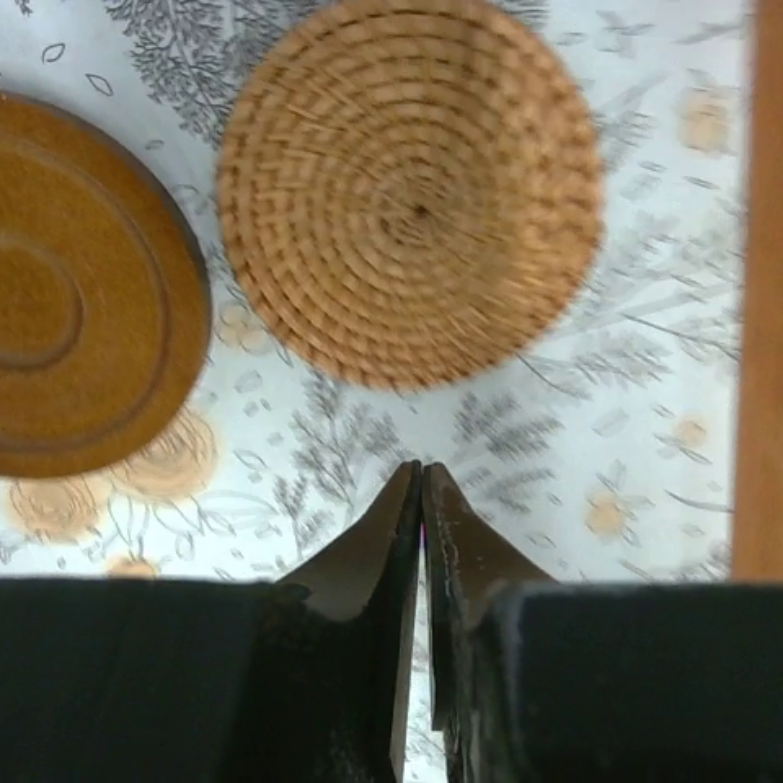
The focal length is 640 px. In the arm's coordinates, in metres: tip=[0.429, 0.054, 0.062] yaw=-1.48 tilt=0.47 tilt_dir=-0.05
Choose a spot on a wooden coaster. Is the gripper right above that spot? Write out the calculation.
Wooden coaster: pixel (54, 292)
Going straight down, the gripper lands at: (411, 391)
Error right in the image ~ -0.098 m
Error up in the image ~ 0.035 m
Image right, in the arm's axes = (cos(yaw), sin(yaw)) = (cos(-1.48), sin(-1.48)) = (0.091, -0.996)
Image up, in the arm's axes = (-sin(yaw), cos(yaw)) = (0.996, 0.091)
Move = error right * image right + error up * image up = -0.098 * (0.091, -0.996) + 0.035 * (0.996, 0.091) = (0.026, 0.101) m
Goal = tip + move = (0.429, 0.054) + (0.026, 0.101) = (0.455, 0.155) m
Distance to move = sqrt(0.026**2 + 0.101**2) = 0.104 m
Lined up (within 0.02 m)? 0.104 >= 0.02, so no
